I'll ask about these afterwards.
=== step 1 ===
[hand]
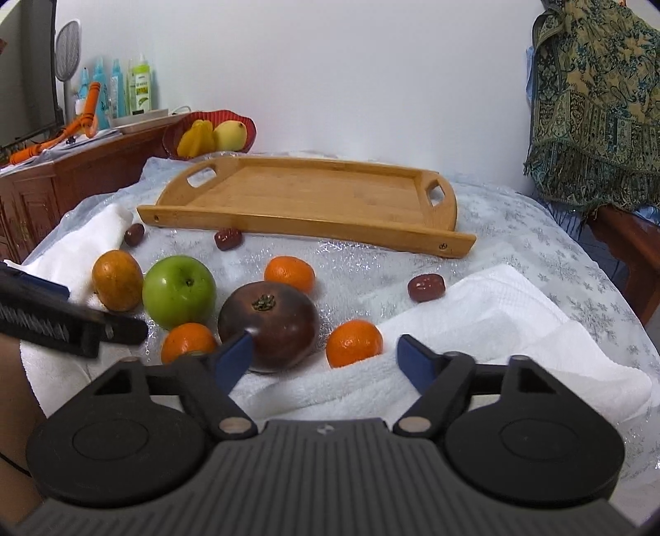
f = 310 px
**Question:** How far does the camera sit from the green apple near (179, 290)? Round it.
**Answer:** about 8 inches

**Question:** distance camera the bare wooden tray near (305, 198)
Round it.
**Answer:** about 15 inches

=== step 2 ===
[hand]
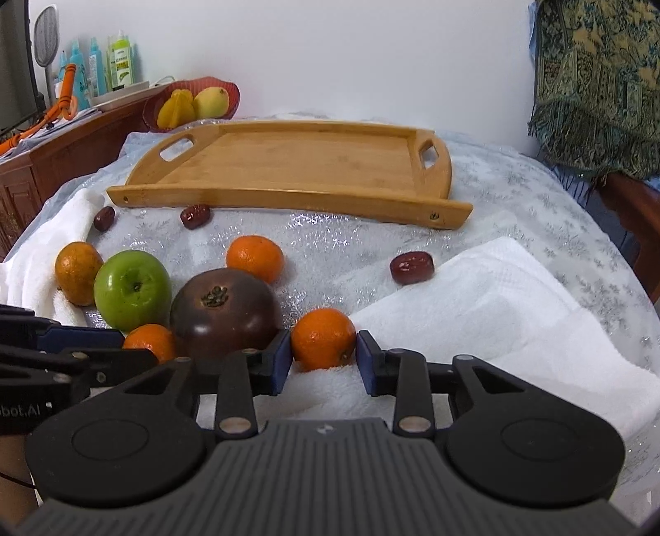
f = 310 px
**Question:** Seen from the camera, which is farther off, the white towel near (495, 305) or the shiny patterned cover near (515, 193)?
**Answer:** the shiny patterned cover

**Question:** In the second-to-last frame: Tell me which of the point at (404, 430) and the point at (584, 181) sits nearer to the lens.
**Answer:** the point at (404, 430)

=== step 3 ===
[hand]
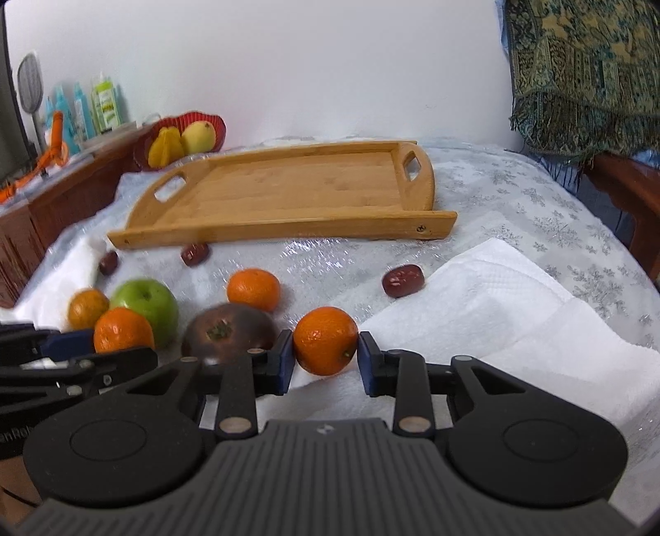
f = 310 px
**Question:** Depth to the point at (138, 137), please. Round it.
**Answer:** about 23 inches

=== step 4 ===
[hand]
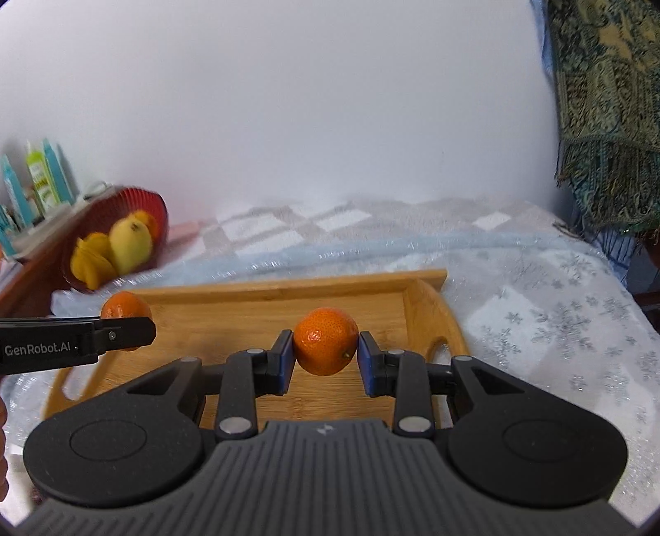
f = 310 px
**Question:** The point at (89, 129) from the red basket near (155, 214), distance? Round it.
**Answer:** about 15 inches

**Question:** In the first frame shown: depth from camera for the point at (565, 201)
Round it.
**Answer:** about 22 inches

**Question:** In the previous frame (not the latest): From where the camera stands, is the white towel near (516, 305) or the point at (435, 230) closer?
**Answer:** the white towel near (516, 305)

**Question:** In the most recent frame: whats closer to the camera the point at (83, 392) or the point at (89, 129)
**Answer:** the point at (83, 392)

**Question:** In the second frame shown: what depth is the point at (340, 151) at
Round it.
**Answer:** about 15 inches

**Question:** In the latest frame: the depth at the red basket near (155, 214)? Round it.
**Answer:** about 18 inches

